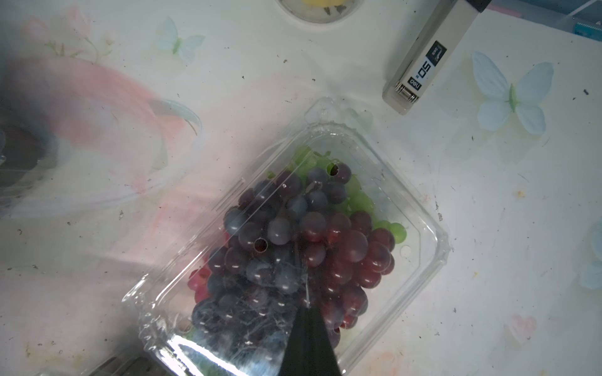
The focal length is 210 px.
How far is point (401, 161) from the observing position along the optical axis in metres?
0.239

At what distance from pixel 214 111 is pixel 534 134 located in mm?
377

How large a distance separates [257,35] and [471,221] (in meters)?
0.310

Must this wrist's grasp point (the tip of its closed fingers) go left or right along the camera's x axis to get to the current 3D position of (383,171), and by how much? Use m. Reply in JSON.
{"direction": "right", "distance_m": 0.089}

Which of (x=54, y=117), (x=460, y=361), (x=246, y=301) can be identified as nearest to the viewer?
(x=246, y=301)

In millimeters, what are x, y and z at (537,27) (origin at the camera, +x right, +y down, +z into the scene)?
(286, -192, 260)

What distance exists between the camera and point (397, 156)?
0.239 metres

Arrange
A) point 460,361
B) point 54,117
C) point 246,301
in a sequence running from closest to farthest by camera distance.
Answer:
point 246,301
point 54,117
point 460,361

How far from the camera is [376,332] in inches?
9.20

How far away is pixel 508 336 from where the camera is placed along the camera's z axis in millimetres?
249

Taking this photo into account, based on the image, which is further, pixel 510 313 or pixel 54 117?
pixel 510 313

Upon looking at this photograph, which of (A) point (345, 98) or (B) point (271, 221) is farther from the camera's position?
(A) point (345, 98)

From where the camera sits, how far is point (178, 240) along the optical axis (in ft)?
0.712

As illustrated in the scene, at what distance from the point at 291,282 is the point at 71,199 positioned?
23.6 cm

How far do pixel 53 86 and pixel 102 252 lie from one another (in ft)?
0.523

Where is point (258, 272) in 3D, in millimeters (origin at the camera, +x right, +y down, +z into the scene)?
(-30, 48, 138)

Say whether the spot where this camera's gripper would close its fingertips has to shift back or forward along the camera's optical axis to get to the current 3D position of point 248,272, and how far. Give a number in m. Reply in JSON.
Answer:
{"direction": "forward", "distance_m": 0.044}

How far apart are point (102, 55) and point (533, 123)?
487 mm

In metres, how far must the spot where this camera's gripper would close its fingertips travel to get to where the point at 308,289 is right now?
0.056

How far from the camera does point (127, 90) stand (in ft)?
0.704

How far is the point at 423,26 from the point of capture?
24.6 centimetres

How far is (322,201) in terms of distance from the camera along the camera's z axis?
16.5 cm

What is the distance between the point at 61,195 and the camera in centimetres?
20.7

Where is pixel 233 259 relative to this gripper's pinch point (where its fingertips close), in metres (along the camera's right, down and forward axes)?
(-0.049, -0.009, 0.048)

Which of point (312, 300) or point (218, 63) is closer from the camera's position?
point (312, 300)

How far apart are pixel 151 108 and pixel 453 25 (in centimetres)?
30.0

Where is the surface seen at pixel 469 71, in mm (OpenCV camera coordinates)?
(196, -136, 250)
